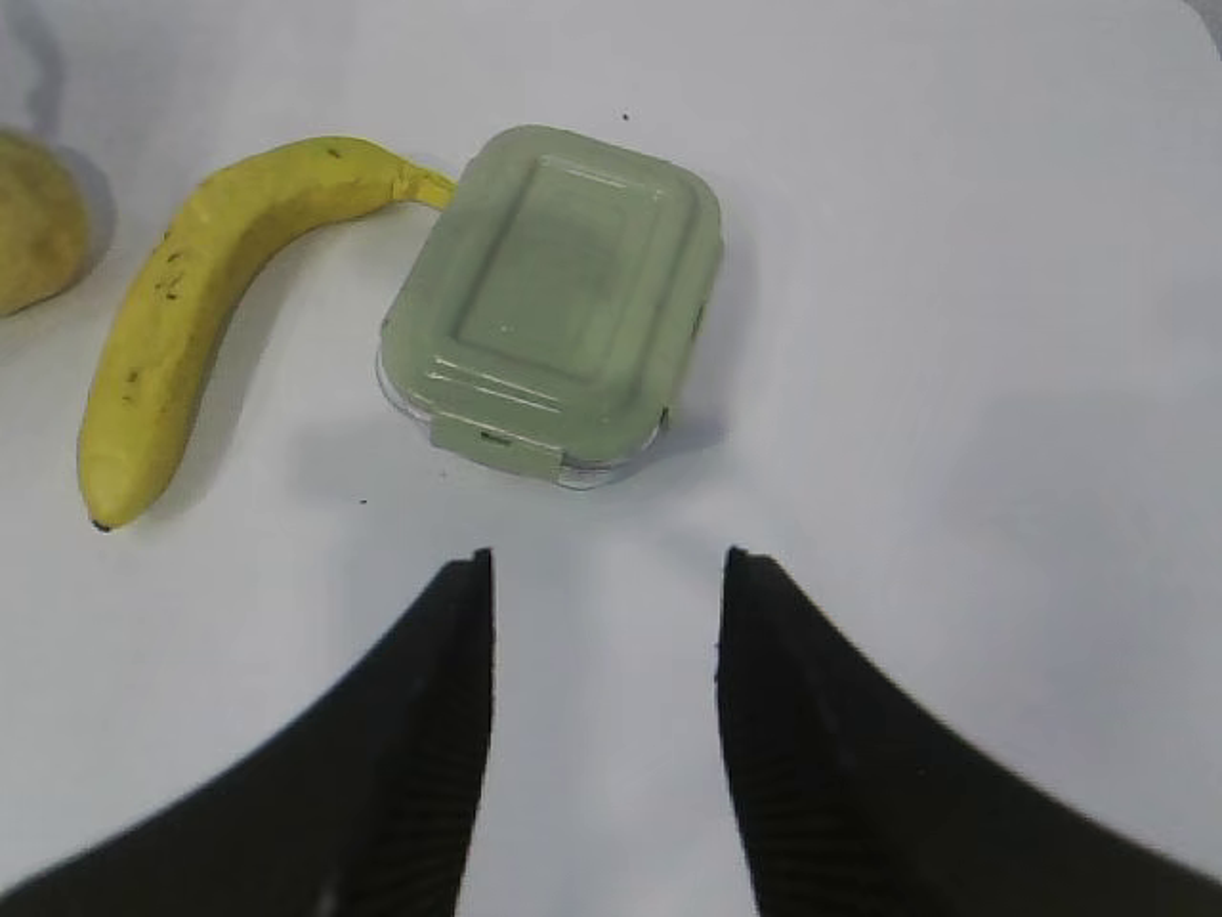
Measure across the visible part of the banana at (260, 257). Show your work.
Real size ≈ 16.6 cm
Edge pixels: (79, 442), (373, 144)
Apparent size = √((373 − 79)² + (442 − 144)²) = 419 px
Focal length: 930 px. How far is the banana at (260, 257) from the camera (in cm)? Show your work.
Distance from the camera = focal length × real size ÷ apparent size = 930 × 16.6 ÷ 419 = 36.8 cm
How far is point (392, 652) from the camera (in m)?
0.093
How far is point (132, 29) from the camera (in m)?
0.457
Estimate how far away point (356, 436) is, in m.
0.359
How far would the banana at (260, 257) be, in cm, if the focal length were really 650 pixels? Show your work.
Distance from the camera = focal length × real size ÷ apparent size = 650 × 16.6 ÷ 419 = 25.8 cm
